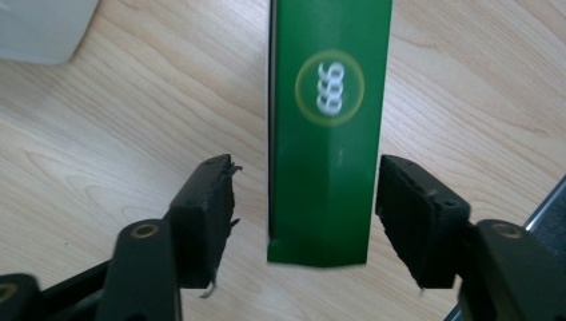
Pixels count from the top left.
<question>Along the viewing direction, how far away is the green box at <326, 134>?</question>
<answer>I'd estimate 8.8 cm.</answer>
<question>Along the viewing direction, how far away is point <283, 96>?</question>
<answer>I'd estimate 8.6 cm.</answer>
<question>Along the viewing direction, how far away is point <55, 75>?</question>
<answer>I'd estimate 19.6 cm.</answer>
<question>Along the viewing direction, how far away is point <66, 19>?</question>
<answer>I'd estimate 18.4 cm.</answer>
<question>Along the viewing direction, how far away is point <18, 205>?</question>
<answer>I'd estimate 21.1 cm.</answer>
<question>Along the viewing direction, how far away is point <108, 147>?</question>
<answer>I'd estimate 20.7 cm.</answer>
